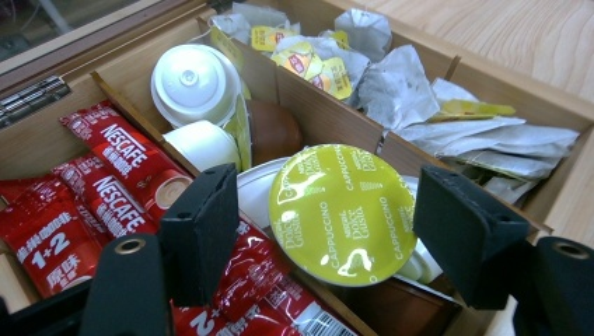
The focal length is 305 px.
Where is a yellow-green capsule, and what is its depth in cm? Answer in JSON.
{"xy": [343, 213], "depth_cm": 10.2}
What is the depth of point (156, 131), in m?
0.139
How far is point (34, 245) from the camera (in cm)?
10.7
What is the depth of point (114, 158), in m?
0.132
